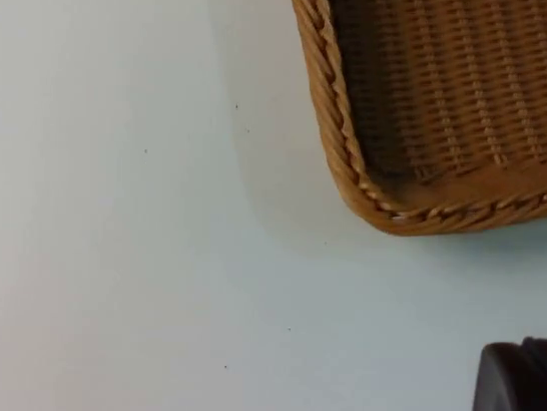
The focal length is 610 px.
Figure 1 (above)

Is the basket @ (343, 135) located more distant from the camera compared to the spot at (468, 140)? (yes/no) No
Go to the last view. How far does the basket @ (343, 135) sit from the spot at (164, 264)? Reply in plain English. About 10.6 cm apart.
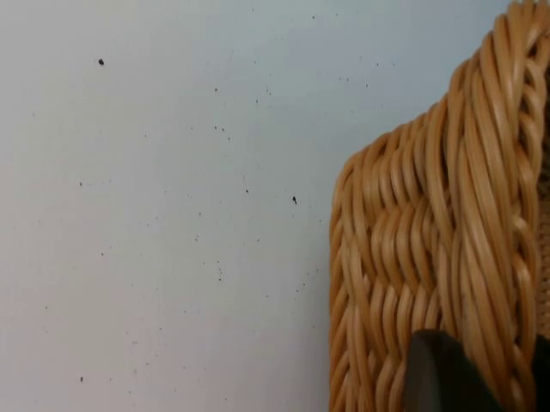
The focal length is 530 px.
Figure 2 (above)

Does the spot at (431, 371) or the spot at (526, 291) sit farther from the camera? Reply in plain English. I'd go with the spot at (526, 291).
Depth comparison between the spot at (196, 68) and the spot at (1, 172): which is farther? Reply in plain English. The spot at (196, 68) is farther.
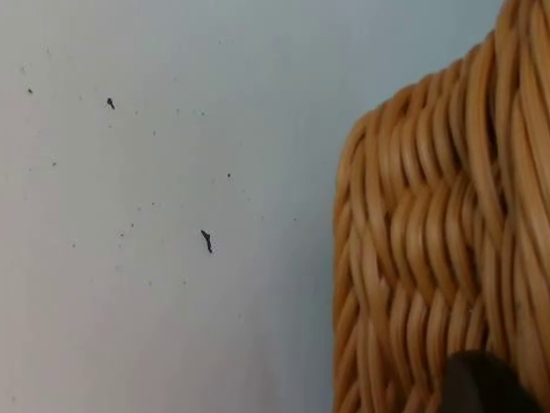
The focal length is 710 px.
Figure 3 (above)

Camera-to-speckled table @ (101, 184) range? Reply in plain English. Its depth is about 24.0 cm.
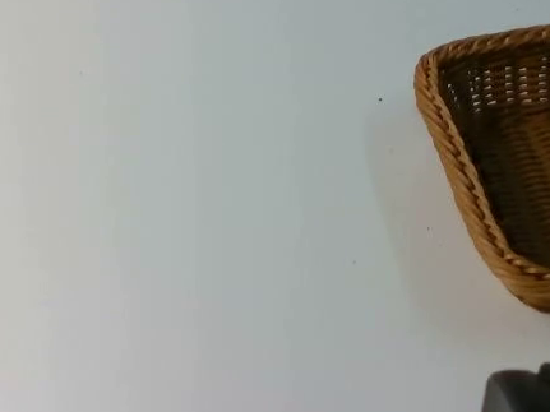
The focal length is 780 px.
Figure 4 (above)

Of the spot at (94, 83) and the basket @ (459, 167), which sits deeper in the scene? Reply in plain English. The spot at (94, 83) sits farther back.
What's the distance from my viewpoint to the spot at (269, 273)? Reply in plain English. Close to 48.2 cm.
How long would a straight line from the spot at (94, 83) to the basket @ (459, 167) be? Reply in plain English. My estimate is 31.4 cm.
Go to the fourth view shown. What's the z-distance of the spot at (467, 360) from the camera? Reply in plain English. It's roughly 43.2 cm from the lens.
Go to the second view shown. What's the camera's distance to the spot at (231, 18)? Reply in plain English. Approximately 27.4 cm.
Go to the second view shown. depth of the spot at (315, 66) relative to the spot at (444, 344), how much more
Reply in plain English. Approximately 20.8 cm.
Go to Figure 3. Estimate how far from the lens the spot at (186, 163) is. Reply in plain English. Approximately 27.2 cm.
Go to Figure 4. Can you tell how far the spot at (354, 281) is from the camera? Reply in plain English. Its depth is about 47.2 cm.
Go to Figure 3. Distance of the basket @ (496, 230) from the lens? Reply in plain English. Roughly 12.7 cm.
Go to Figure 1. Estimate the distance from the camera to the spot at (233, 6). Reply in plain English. It's about 34.2 cm away.
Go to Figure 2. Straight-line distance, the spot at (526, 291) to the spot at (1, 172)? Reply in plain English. approx 16.8 cm
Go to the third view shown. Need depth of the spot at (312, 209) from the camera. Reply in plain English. 32.7 cm from the camera.
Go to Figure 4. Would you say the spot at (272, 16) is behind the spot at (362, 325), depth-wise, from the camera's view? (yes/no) Yes
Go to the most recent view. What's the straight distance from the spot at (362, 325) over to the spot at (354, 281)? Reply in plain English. I get 3.2 cm.
